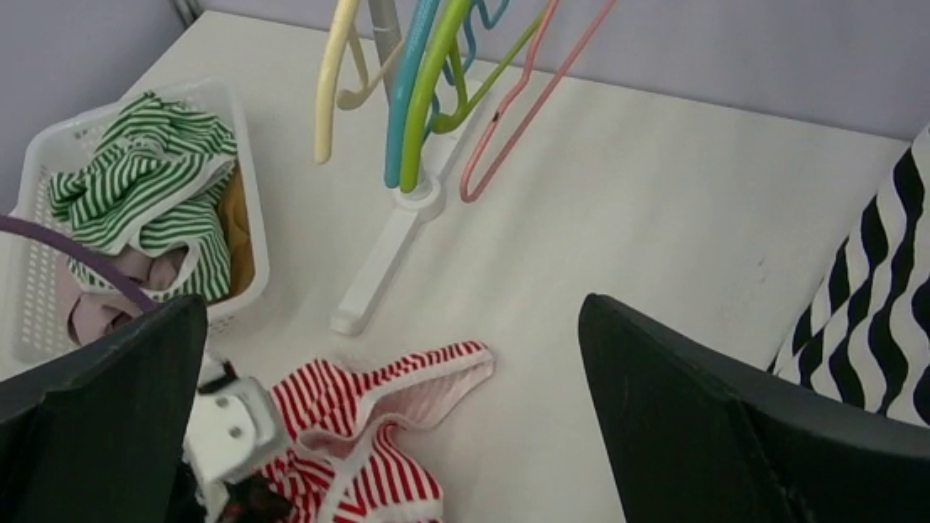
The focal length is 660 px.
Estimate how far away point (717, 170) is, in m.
0.71
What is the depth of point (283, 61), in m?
0.96
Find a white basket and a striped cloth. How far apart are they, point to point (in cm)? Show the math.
White basket: pixel (64, 147), depth: about 80.0 cm
Striped cloth: pixel (147, 194), depth: about 66.3 cm
Difference in the image plane: about 16.7 cm
Depth difference = 80.0 - 66.3 = 13.7 cm
Straight-line distance = sqrt(difference in the image plane^2 + depth difference^2) = sqrt(16.7^2 + 13.7^2) = 21.6 cm
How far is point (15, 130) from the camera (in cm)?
89.7
